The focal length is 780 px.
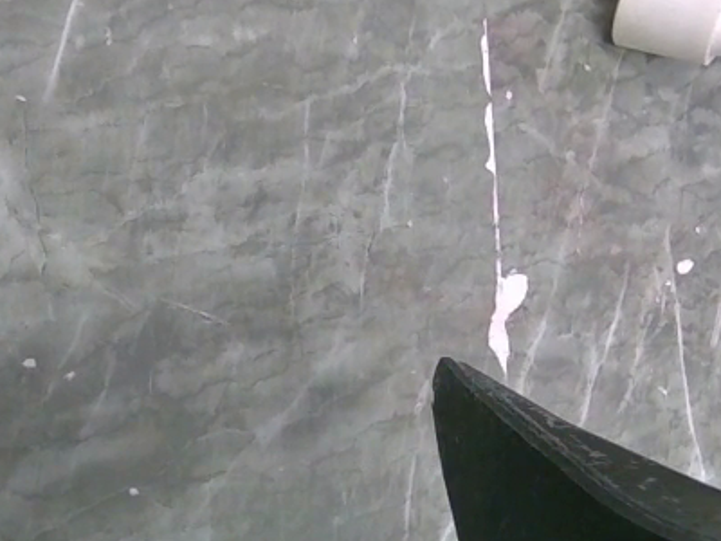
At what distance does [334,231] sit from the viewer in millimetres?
235

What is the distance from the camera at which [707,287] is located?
0.311 m

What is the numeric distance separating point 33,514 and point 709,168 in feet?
0.876

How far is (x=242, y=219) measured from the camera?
0.723ft

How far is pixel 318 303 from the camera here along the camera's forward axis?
0.231 metres

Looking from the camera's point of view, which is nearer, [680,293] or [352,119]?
[352,119]

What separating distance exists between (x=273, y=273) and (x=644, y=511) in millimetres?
152

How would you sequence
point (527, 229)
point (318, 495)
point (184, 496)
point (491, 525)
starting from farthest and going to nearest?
point (527, 229) > point (318, 495) > point (184, 496) > point (491, 525)

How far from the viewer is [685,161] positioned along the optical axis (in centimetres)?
30.8

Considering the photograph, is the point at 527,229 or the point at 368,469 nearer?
the point at 368,469

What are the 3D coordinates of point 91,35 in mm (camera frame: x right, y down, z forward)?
(-72, -63, 201)

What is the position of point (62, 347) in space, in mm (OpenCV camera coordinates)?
(-78, 20, 193)

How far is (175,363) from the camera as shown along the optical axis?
0.209 metres

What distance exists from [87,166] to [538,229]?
0.151 m

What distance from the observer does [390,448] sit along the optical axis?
0.792ft

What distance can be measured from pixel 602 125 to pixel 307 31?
11.6cm

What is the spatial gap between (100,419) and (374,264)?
0.307ft

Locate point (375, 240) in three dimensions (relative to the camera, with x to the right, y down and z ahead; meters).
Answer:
(0.004, -0.009, 0.242)

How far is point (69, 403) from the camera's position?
0.636 feet

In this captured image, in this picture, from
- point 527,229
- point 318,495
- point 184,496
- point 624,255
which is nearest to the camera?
point 184,496

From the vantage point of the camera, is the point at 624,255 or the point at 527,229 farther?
the point at 624,255

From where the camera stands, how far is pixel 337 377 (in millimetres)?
233

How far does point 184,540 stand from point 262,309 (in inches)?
2.66
